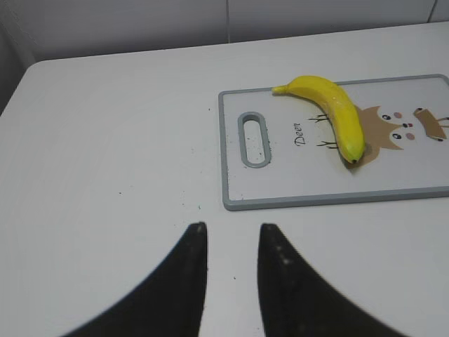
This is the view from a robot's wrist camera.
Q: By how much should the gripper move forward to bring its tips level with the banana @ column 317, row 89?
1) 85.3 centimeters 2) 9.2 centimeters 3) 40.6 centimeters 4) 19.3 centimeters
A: 3
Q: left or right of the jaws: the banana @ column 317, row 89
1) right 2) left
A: 1
